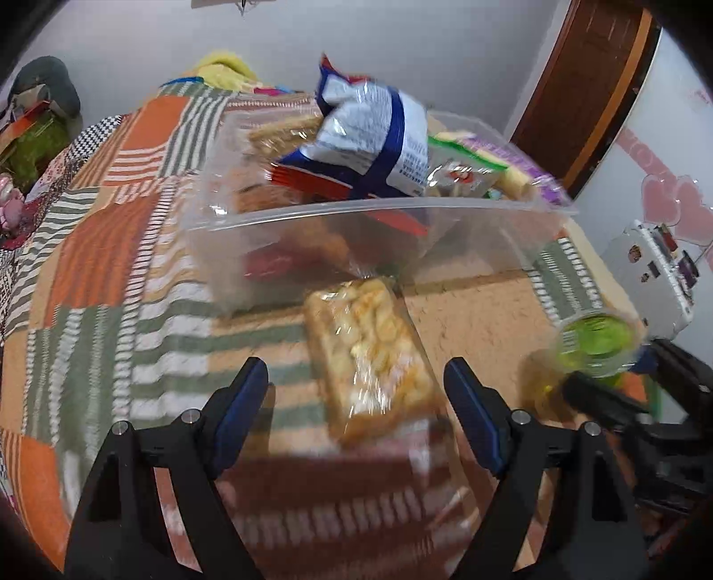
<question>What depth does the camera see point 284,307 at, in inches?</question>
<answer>6.4 in</answer>
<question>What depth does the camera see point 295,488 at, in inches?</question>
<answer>4.1 in</answer>
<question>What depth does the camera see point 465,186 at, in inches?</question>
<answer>6.1 in</answer>
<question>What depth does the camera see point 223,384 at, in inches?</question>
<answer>5.1 in</answer>
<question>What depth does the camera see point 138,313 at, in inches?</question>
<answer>6.2 in</answer>
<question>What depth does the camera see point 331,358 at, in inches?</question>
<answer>4.6 in</answer>
